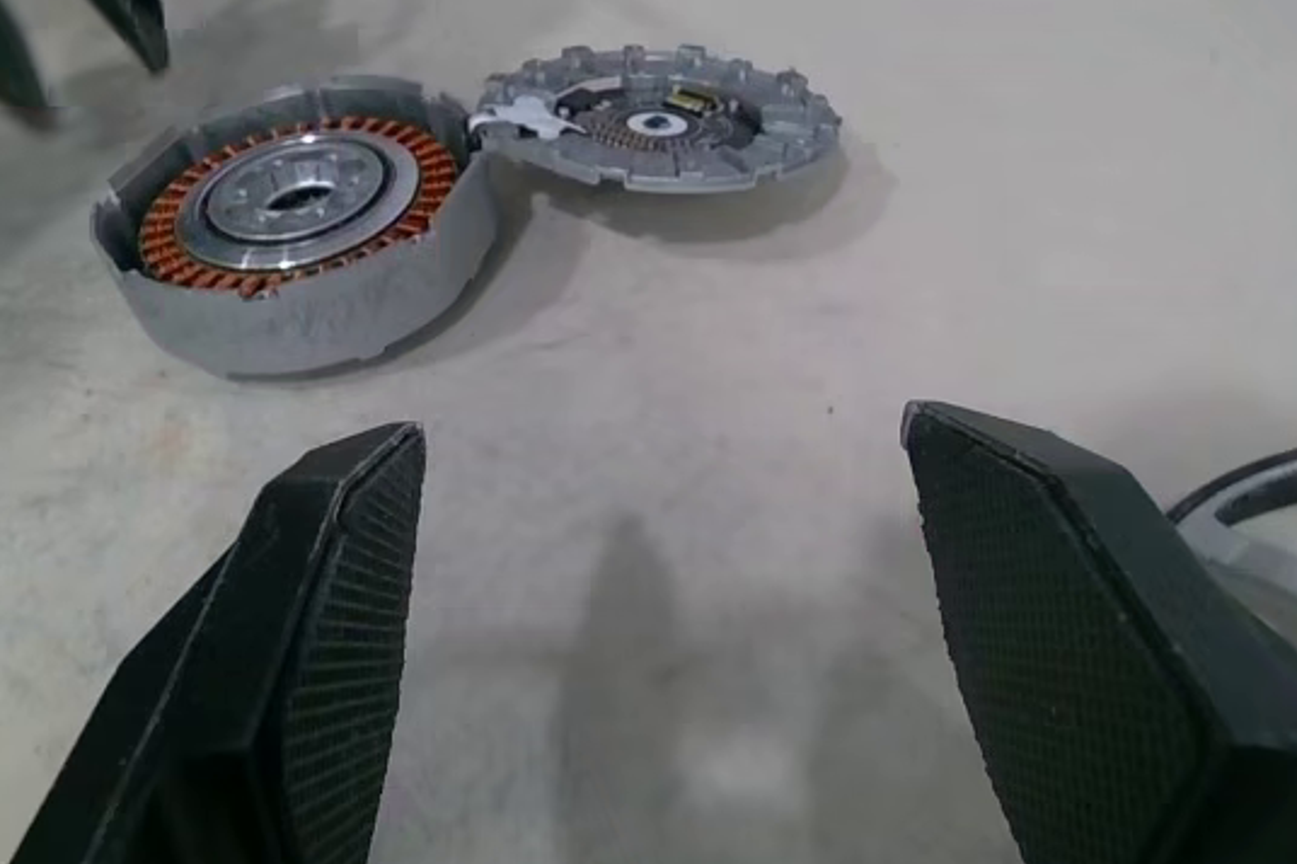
### the copper-wound motor housing located at x=291, y=233, width
6.8 centimetres.

### What's the distance from my viewpoint to the copper-wound motor housing located at x=291, y=233?
17.1 centimetres.

